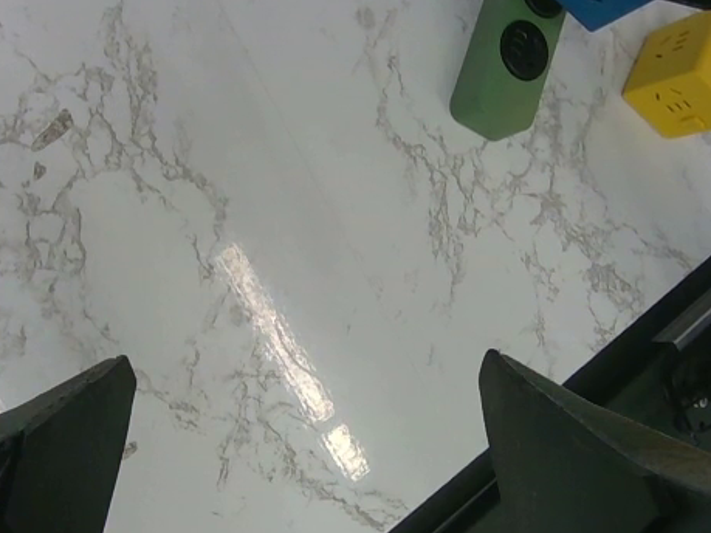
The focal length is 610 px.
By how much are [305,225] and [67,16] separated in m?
0.164

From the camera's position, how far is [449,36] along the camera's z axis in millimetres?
402

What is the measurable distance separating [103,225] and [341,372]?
0.522 feet

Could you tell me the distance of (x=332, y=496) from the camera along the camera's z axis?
35.9 cm

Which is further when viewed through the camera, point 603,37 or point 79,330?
point 603,37

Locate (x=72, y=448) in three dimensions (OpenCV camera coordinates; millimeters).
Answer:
(-52, 33, 106)

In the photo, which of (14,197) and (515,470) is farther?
(14,197)

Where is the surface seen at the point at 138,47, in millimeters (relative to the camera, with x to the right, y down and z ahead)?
(-114, -115, 315)

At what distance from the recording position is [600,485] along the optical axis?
8.9 centimetres

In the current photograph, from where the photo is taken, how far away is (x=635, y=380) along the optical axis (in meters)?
0.470

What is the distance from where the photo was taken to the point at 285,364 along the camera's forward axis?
34.8cm

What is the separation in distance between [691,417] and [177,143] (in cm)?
43.3

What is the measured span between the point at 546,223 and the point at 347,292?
160mm

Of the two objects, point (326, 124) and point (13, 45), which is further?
point (326, 124)

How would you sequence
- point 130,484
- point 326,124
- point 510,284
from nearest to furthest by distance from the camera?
point 130,484 → point 326,124 → point 510,284

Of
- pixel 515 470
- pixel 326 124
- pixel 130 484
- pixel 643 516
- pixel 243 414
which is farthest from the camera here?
pixel 326 124

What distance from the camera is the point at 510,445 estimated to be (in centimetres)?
12.9

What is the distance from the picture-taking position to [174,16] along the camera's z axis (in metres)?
0.324

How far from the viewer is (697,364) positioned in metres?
0.488

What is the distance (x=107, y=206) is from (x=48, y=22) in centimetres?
9.5

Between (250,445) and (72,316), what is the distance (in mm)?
120

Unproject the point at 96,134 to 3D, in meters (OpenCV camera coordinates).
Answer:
(-0.133, -0.068, 0.304)

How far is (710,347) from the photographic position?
494 mm
